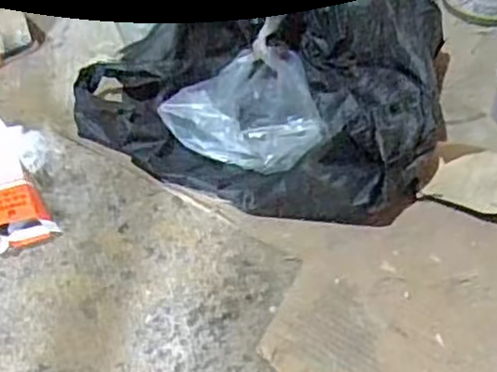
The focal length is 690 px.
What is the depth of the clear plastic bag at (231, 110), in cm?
72.0
